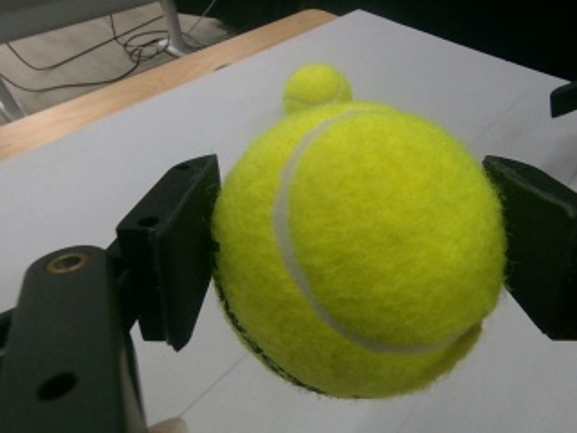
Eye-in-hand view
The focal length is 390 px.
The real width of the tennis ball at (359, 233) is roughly 6.4 cm.
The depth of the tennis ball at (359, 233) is 7.2 cm.
